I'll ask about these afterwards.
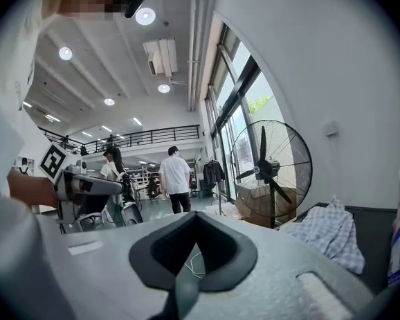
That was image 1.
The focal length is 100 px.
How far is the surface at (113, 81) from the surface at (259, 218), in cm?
627 cm
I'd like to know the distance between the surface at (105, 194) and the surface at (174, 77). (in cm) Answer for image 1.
503 cm
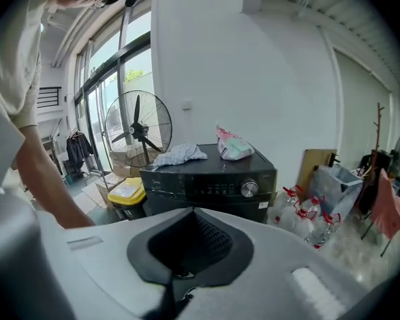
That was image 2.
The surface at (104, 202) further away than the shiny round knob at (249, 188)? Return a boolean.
True
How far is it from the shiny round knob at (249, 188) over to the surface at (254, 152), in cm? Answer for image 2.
24 cm
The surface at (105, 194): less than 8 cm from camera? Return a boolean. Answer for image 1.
False
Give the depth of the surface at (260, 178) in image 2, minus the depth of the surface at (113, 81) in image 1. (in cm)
-273 cm
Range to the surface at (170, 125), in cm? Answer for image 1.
501 cm
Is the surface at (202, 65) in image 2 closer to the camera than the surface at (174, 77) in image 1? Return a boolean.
True
